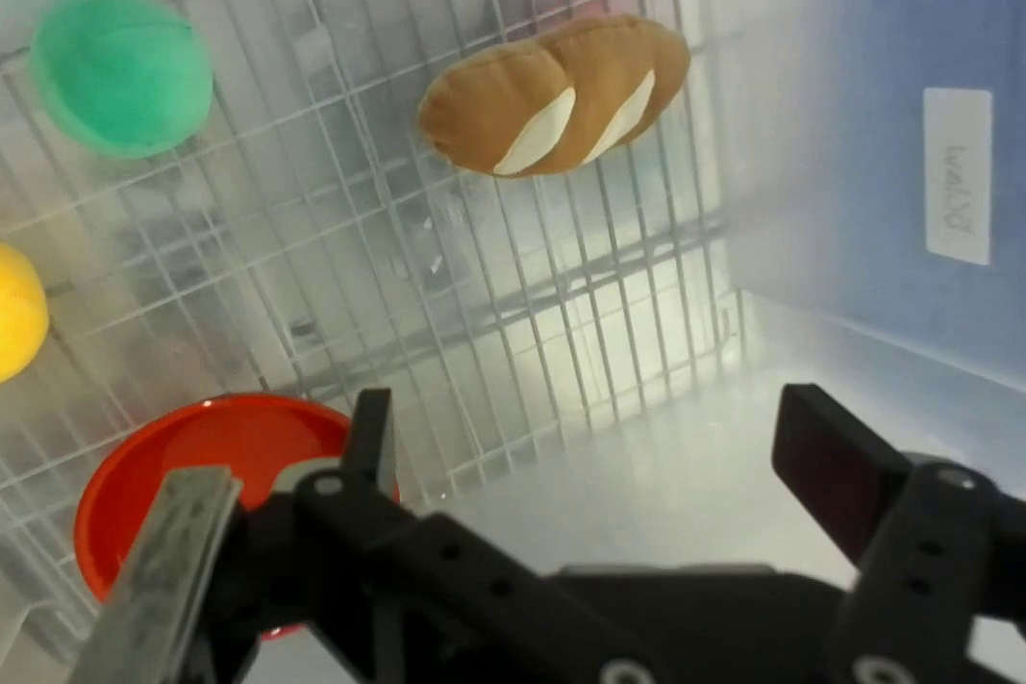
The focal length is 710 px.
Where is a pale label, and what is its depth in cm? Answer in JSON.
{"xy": [958, 174], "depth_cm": 27.7}
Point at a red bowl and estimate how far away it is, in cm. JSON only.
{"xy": [251, 439], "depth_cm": 38.0}
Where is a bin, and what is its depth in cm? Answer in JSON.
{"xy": [866, 185], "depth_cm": 32.1}
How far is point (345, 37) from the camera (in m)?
0.333
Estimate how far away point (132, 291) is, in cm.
35.3
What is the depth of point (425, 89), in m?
0.353
